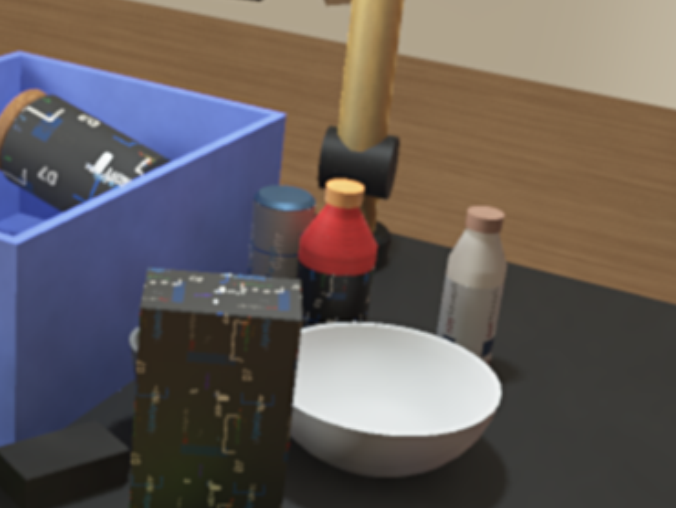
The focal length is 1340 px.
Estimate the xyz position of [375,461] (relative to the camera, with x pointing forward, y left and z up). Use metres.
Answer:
(0.935, -0.026, -0.145)

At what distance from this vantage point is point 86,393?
1.017 metres

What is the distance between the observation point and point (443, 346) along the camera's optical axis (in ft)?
3.495

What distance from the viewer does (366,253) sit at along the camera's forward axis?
108.8cm

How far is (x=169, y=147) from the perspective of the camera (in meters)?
1.279

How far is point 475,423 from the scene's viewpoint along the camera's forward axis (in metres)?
0.947

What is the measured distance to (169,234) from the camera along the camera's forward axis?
107.6cm

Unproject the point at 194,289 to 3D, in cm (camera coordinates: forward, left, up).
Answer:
(81.1, 8.7, -2.2)

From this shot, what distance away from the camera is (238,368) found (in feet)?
2.616

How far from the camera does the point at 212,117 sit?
1249 mm

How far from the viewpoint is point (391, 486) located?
3.198ft

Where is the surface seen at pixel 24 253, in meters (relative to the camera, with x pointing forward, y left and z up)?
(0.894, 0.211, 0.001)
